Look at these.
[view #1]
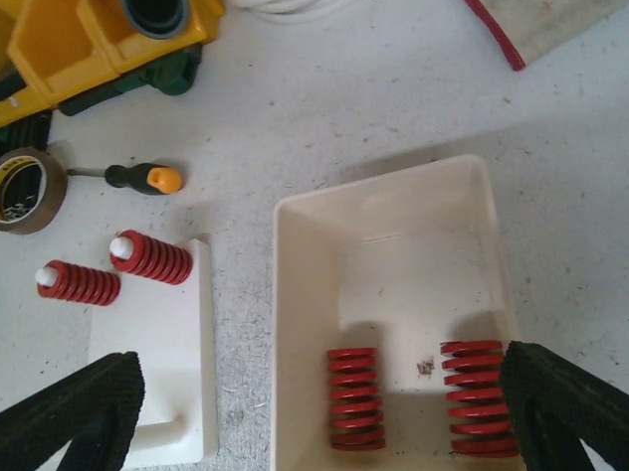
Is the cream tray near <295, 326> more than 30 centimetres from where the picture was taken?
No
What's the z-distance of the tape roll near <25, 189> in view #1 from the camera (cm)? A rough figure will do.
44 centimetres
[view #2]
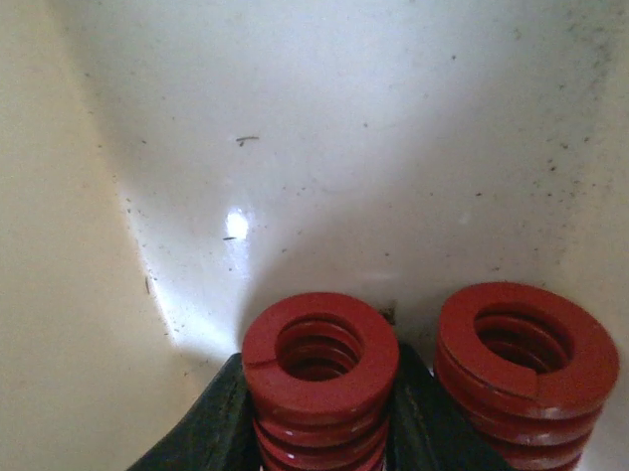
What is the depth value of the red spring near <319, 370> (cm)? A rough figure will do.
10 centimetres
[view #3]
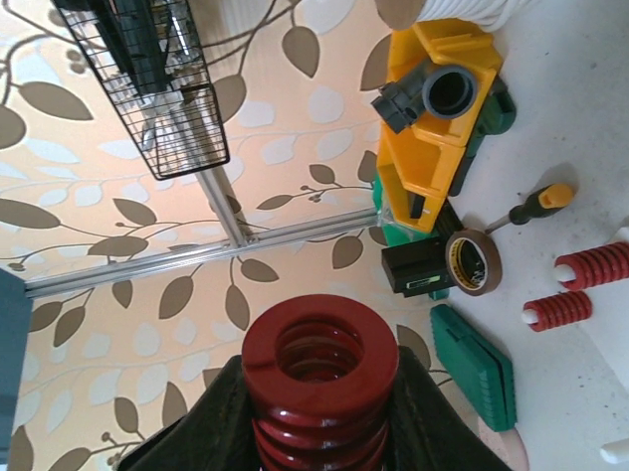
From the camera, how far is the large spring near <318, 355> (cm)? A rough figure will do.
9 centimetres
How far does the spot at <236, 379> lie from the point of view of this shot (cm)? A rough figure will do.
7 centimetres
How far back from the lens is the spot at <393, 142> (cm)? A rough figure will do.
66 centimetres
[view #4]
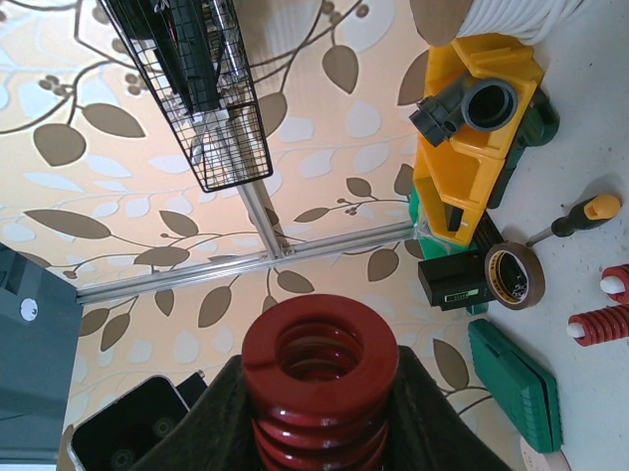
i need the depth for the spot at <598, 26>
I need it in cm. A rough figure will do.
35 centimetres
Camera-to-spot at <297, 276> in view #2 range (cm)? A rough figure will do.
9 centimetres
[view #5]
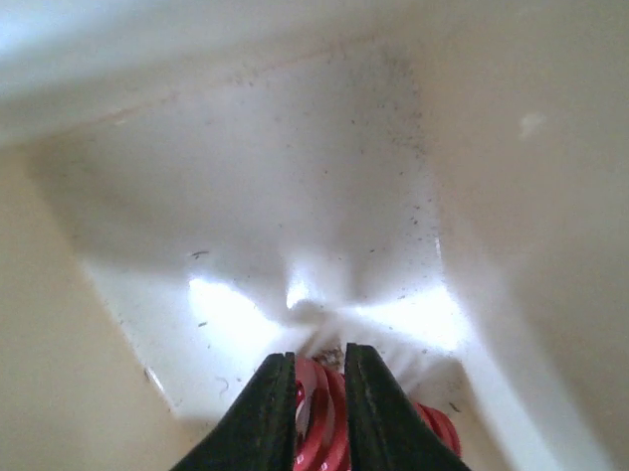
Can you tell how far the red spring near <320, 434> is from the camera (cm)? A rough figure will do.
10 centimetres
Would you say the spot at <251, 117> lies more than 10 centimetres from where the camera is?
No
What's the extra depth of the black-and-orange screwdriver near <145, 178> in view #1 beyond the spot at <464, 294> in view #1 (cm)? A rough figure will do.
11 centimetres
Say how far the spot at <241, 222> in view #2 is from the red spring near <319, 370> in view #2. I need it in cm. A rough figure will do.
4 centimetres
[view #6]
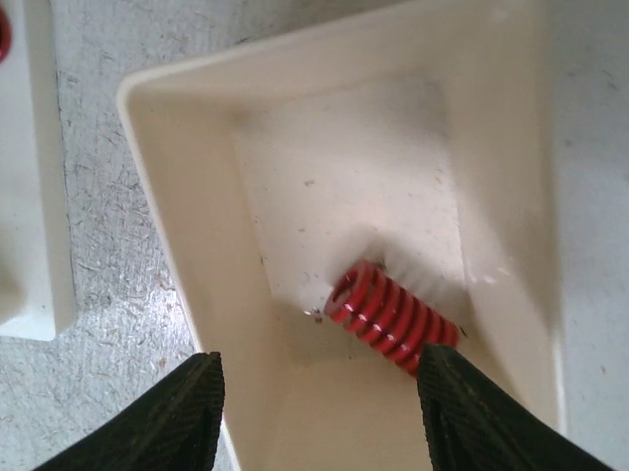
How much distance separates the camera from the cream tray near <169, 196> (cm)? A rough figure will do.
12 centimetres
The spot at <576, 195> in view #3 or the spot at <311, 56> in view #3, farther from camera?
The spot at <311, 56> in view #3
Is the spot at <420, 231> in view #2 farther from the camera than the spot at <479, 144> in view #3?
No
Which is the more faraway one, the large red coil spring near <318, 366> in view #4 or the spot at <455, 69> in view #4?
The spot at <455, 69> in view #4
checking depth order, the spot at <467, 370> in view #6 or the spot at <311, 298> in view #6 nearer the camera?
The spot at <467, 370> in view #6
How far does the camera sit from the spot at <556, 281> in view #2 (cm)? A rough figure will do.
8 centimetres
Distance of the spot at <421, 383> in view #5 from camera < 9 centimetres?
No
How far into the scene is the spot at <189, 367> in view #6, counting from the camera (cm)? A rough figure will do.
8 centimetres
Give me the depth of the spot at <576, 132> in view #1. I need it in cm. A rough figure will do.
22 centimetres
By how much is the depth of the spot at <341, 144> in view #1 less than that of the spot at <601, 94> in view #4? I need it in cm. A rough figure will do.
7 centimetres
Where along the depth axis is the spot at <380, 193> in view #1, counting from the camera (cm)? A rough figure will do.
20 centimetres
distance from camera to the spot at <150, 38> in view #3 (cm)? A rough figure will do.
32 centimetres
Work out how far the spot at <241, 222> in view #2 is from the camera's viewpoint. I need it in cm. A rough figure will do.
8 centimetres
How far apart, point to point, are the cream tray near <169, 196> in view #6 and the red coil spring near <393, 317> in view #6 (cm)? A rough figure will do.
10 centimetres
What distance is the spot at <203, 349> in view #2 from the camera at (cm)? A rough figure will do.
10 centimetres
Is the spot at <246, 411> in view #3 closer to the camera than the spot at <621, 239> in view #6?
Yes
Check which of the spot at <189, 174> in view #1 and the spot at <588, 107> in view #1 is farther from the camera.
The spot at <189, 174> in view #1
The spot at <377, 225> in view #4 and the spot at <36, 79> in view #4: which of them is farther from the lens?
The spot at <377, 225> in view #4
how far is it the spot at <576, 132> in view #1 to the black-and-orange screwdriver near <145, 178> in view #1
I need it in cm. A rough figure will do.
32 centimetres
